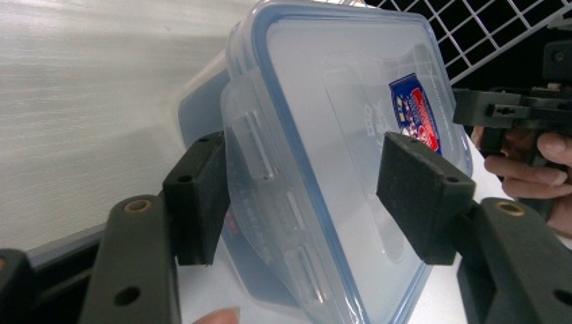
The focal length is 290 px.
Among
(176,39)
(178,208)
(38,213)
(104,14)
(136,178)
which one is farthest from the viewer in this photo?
(176,39)

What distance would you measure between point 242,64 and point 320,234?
0.171 feet

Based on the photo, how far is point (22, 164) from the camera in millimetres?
97

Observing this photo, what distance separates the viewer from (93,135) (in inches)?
4.55

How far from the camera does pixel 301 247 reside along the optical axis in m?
0.09

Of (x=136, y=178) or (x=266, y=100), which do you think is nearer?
(x=266, y=100)

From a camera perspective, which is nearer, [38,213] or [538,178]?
[38,213]

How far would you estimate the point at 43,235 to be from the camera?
9.4 cm

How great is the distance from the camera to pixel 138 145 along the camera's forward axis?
0.411ft

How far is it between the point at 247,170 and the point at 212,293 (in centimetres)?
6.7

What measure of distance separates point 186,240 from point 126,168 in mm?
62

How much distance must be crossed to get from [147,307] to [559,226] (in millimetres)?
323

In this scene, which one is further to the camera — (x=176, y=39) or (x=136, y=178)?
(x=176, y=39)

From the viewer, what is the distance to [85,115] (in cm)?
11.7

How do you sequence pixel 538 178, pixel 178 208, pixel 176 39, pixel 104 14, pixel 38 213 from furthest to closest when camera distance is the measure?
pixel 538 178
pixel 176 39
pixel 104 14
pixel 38 213
pixel 178 208

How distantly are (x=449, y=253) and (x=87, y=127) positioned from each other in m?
0.13

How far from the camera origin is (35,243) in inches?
3.61

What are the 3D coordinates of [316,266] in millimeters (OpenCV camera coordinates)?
(9, 31, 85)

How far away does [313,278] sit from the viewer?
0.09m

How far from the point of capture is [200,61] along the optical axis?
173mm

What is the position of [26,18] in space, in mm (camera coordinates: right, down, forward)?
(-105, -58, 118)

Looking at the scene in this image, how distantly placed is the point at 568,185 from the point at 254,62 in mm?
274

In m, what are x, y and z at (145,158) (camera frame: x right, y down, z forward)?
(-0.060, -0.001, 0.125)
